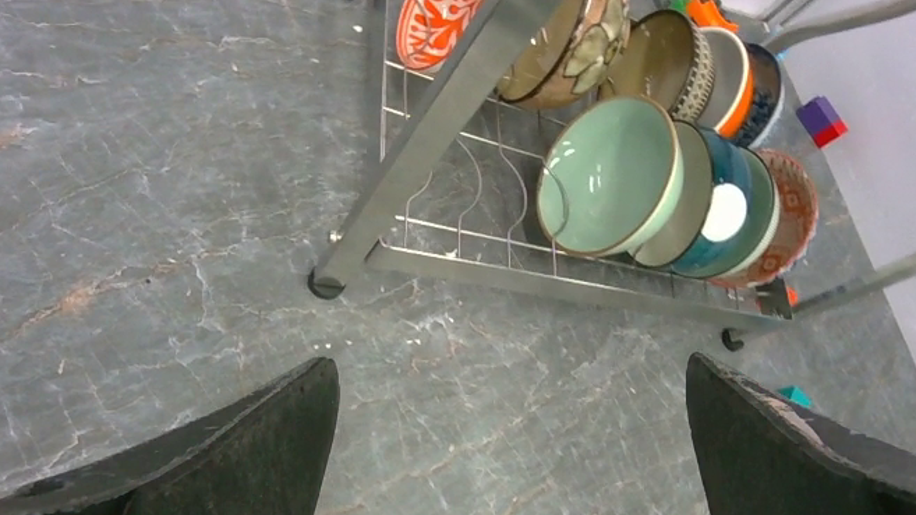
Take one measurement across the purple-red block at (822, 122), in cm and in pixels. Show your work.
Real size ≈ 5.9 cm
Edges: (808, 101), (833, 138)
Apparent size = sqrt((833 - 808)^2 + (138 - 101)^2) = 45 px
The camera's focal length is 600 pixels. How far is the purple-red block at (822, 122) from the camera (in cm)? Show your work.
Depth = focal length * real size / apparent size = 600 * 5.9 / 45 = 78.7 cm
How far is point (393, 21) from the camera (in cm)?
50.3
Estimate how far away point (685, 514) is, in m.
0.474
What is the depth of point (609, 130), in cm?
44.1
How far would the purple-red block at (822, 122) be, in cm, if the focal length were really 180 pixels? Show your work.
Depth = focal length * real size / apparent size = 180 * 5.9 / 45 = 23.6 cm
